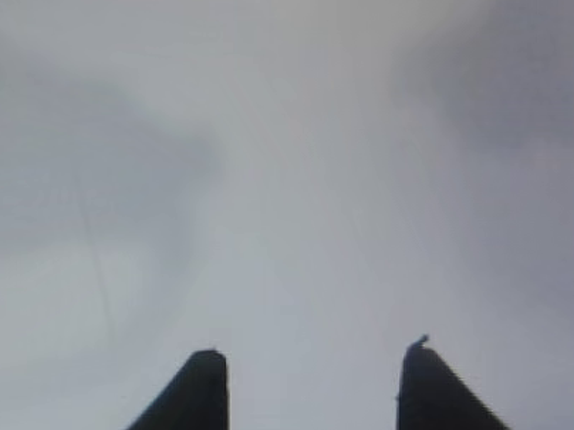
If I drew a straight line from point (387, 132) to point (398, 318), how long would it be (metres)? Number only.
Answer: 0.078
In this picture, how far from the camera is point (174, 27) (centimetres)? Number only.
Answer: 28.4
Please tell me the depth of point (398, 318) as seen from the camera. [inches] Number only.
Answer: 11.5
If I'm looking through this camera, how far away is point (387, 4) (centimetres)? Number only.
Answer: 29.1
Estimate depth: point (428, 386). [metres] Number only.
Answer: 0.102
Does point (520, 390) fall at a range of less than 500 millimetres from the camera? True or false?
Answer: true
